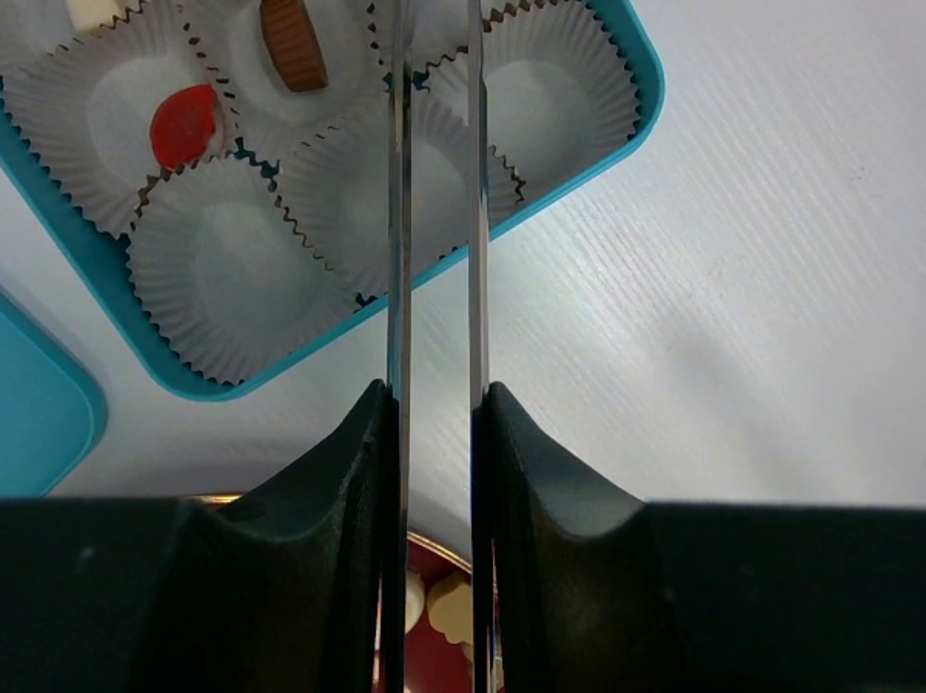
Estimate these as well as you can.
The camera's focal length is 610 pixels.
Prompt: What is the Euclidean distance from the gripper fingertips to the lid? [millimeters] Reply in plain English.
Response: From the end effector fingertips to the lid it is 184 mm.

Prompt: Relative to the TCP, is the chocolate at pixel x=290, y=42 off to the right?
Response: no

